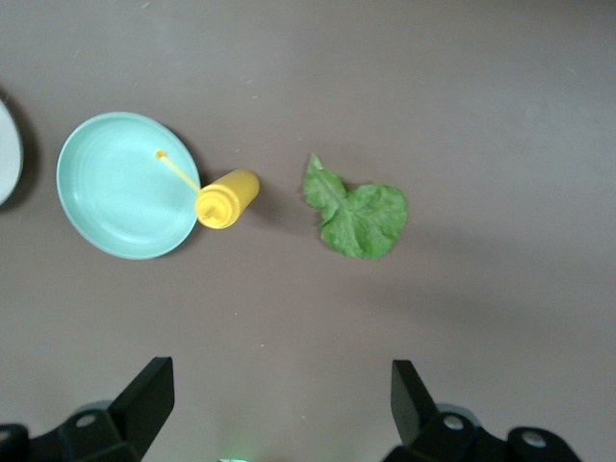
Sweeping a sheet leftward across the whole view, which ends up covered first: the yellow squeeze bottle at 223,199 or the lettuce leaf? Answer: The lettuce leaf.
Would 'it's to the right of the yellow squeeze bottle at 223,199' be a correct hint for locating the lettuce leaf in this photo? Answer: Yes.
